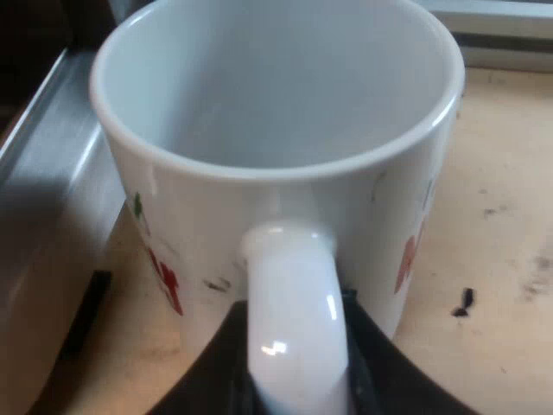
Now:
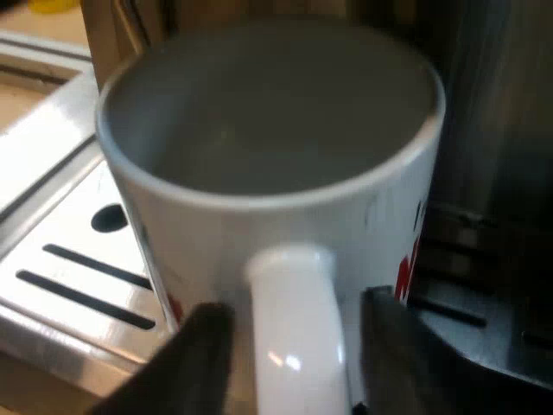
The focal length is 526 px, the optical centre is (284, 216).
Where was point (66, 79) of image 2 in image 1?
out of view
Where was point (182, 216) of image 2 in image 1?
moved
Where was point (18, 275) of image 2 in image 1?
out of view
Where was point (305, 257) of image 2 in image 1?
moved
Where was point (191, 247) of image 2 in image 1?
moved
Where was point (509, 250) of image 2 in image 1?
out of view
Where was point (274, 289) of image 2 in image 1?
moved
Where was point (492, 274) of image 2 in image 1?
out of view
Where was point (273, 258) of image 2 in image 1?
moved
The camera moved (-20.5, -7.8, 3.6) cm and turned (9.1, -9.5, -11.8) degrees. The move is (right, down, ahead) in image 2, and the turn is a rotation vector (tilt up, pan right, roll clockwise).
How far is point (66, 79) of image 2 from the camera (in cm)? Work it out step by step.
Same point in image 1: out of view, so can't triangulate
Estimated depth ≈ 40.6 cm
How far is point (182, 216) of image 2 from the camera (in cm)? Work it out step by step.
Same point in image 1: it moved, so can't triangulate
Estimated depth ≈ 10.2 cm
